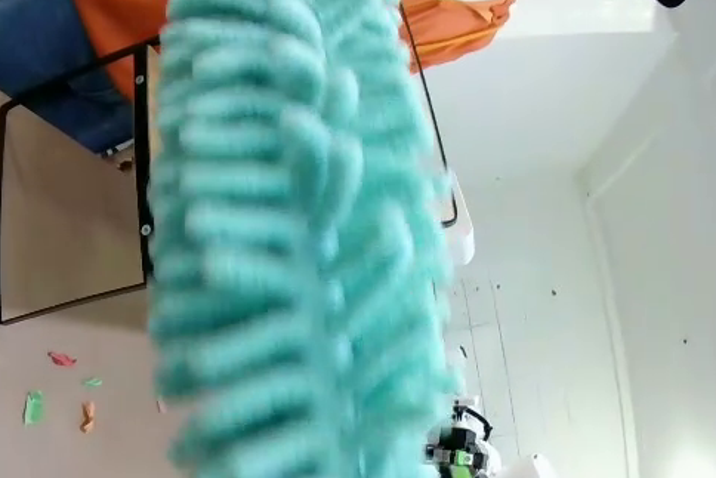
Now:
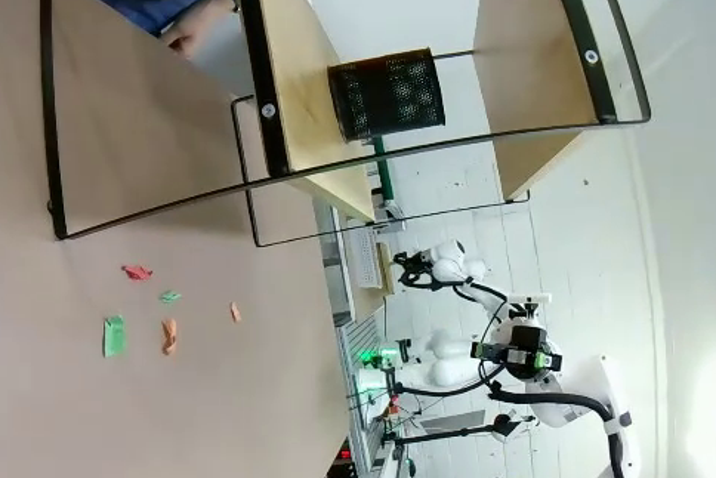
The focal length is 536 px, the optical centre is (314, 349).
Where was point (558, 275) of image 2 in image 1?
[527, 386]
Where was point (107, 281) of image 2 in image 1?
[34, 364]
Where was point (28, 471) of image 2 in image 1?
out of view
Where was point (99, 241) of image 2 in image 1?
[29, 329]
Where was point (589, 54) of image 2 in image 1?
hidden
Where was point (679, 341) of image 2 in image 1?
[649, 443]
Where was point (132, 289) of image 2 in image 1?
[56, 373]
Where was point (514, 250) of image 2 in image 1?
[483, 363]
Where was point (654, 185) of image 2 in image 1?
[621, 291]
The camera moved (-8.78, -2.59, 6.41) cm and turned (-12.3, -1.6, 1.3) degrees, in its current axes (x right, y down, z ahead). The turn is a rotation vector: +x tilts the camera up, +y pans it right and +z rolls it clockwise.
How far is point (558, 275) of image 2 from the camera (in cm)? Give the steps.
In image 1: (527, 386)
Lens distortion: too large to triangulate
Depth ≈ 323.2 cm
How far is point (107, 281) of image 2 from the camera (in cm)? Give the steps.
In image 1: (34, 364)
Lens distortion: too large to triangulate
Depth ≈ 36.6 cm
